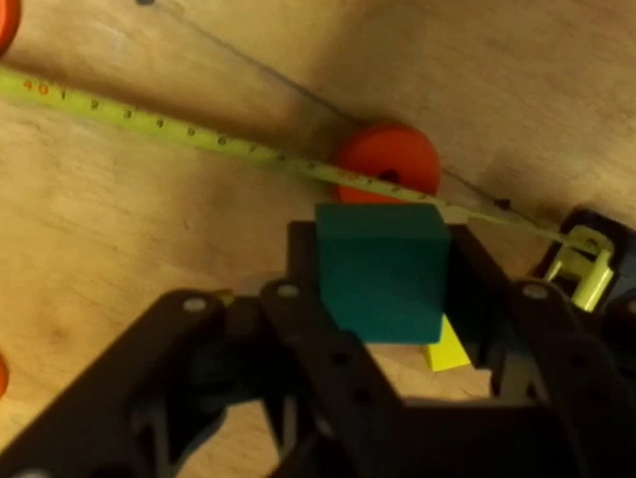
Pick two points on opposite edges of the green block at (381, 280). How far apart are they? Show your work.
Real span ≈ 3.6 cm
Edge pixels: (381, 342), (383, 205)
Apparent span = √((383 - 381)² + (342 - 205)²) = 137 px
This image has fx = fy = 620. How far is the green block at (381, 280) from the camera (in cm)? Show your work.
Distance from the camera = focal length × real span / apparent span = 620 × 3.6 / 137 = 16.3 cm
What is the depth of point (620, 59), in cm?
21.0
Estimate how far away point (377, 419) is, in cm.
8.3
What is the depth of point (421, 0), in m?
0.196
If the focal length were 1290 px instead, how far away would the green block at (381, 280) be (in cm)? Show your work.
Distance from the camera = focal length × real span / apparent span = 1290 × 3.6 / 137 = 33.9 cm
